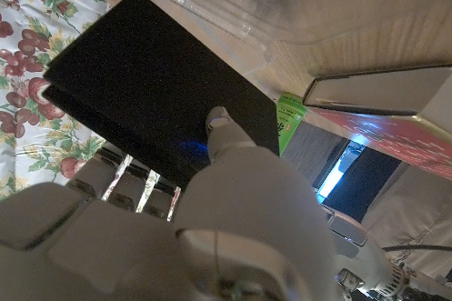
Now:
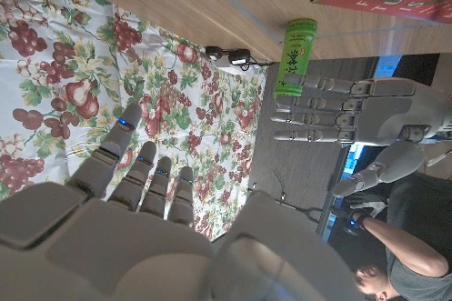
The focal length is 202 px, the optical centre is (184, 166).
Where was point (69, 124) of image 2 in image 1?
[25, 122]
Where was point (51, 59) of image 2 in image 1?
[15, 48]
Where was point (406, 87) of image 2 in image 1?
[359, 236]
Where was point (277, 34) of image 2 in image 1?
[272, 93]
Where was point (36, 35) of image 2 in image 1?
[0, 17]
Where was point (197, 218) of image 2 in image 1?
hidden
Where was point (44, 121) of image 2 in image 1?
out of view
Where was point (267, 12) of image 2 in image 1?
[265, 78]
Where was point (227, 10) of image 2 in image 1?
[227, 60]
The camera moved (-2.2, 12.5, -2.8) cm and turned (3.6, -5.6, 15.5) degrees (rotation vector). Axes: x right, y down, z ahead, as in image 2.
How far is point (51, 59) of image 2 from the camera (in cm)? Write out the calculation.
In image 1: (15, 48)
Lens distortion: small, but non-square pixels can throw off triangulation
Depth ~ 44.4 cm
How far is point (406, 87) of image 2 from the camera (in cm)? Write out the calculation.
In image 1: (359, 236)
Lens distortion: small, but non-square pixels can throw off triangulation
Depth ~ 26.9 cm
